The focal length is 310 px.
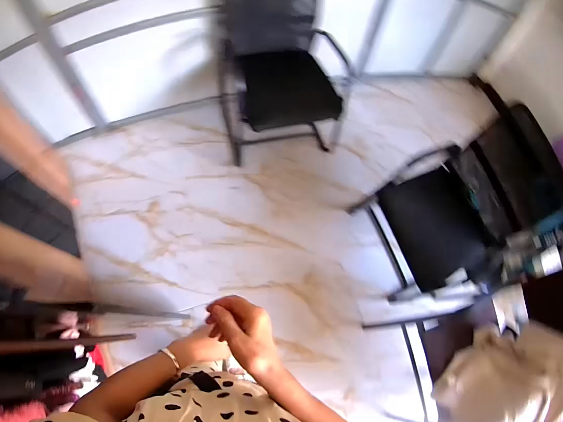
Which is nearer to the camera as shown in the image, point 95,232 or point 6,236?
point 6,236

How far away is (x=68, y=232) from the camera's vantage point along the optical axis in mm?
1247

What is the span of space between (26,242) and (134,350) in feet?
2.458

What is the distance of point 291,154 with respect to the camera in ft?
5.555

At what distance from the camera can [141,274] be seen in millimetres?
1416

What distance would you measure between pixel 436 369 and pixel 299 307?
2.382 feet

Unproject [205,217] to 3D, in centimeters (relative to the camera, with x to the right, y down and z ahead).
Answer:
(-38.0, 2.9, 153.8)

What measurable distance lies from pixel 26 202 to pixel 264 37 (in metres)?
1.416

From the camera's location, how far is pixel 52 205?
3.709 feet

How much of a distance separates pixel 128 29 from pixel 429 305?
1.886 meters

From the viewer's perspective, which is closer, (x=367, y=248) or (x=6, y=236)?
(x=6, y=236)

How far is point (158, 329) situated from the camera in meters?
1.340

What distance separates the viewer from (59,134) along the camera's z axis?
143.3 cm

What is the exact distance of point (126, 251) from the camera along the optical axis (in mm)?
1425

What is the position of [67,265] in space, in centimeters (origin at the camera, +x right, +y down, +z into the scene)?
(-104.1, 25.9, 125.9)

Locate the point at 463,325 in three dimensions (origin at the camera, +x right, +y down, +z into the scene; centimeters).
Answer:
(77.0, 43.4, 106.2)

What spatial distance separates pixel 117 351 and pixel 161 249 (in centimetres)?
56.8

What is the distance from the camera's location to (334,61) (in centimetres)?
128.6

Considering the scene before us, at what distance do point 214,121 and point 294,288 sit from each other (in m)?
1.025

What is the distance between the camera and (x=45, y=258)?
1153 mm
